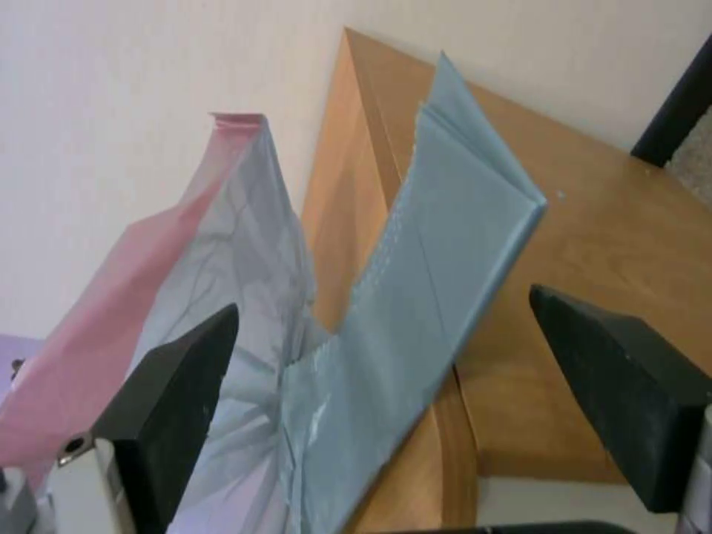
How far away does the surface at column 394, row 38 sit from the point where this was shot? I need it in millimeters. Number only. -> 390
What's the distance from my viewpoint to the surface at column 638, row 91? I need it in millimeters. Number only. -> 478
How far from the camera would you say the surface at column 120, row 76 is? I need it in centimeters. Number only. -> 36.0
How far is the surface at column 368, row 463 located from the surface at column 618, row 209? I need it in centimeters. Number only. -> 30.3
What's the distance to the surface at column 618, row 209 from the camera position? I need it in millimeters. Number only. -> 319
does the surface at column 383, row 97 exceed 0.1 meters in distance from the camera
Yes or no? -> Yes
